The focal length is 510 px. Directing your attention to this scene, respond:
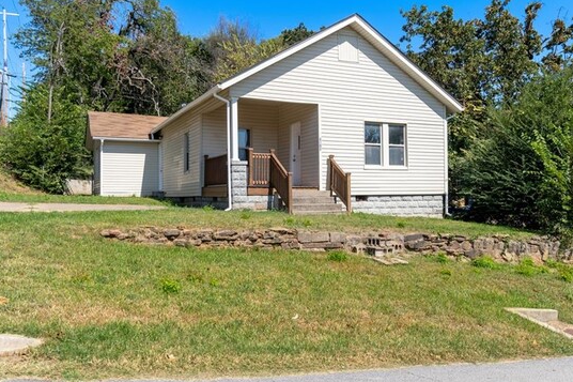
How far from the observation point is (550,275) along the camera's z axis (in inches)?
393

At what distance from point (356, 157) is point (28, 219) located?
9540mm

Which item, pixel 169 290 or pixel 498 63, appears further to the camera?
pixel 498 63

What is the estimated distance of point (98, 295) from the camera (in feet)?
20.7

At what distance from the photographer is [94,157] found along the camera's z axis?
82.3ft

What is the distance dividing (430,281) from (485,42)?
22377mm

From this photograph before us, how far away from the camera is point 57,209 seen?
13.2 m

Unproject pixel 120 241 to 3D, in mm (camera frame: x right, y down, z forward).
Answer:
(-2840, 862, 8867)

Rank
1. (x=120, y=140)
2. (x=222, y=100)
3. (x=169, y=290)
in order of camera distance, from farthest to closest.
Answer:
(x=120, y=140) → (x=222, y=100) → (x=169, y=290)

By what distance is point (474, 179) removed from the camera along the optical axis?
53.2ft

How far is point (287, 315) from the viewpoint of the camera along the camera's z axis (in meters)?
6.34

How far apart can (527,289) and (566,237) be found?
5168 millimetres

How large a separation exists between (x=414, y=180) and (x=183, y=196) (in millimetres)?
8488

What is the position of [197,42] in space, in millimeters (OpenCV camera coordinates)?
(-6776, -11319, 39354)

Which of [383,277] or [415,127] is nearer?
[383,277]

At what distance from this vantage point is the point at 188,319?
19.5 ft

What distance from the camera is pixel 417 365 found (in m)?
5.15

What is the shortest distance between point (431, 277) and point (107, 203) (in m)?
11.4

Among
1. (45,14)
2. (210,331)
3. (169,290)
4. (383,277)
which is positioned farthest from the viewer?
(45,14)

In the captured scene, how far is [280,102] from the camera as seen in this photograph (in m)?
15.2

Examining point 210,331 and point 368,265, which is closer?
point 210,331

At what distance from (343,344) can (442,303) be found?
2413 mm

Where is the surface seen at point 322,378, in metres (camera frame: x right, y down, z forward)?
(0.33, 1.70, 4.62)
